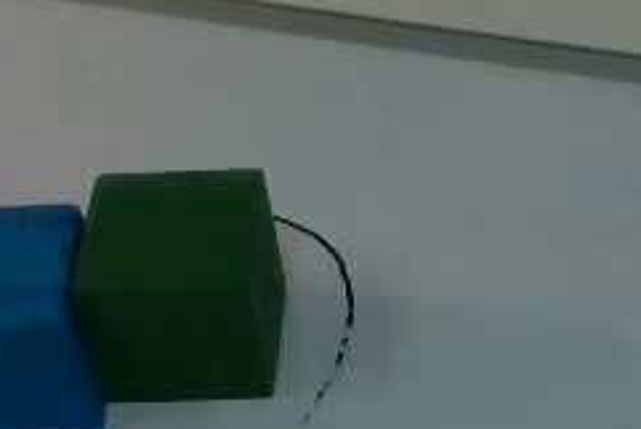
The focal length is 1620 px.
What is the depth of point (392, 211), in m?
0.54
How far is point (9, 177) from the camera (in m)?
0.55
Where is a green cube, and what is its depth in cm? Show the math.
Pixel: (176, 273)
Opposite edges: (178, 174), (178, 398)
Span in pixels = 398 - 174 = 224 px
True span: about 6.5 cm
Distance = focal length * true span / span in pixels = 1620 * 6.5 / 224 = 47.0 cm
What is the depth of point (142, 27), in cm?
60.8
